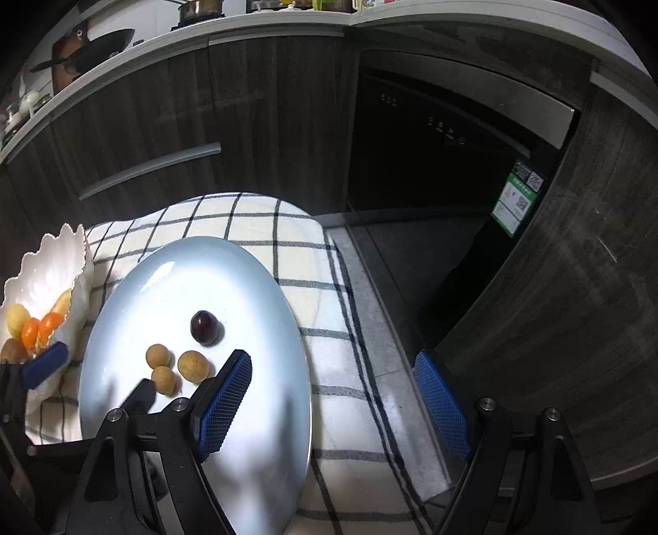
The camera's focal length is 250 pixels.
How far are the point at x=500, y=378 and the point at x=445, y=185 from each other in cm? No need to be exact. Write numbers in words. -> thirty-one centimetres
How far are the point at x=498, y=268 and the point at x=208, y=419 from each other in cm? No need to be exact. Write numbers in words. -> thirty-five centimetres
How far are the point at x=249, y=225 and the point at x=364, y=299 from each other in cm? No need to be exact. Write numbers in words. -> fifty-eight centimetres
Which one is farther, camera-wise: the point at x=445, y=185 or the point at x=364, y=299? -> the point at x=364, y=299
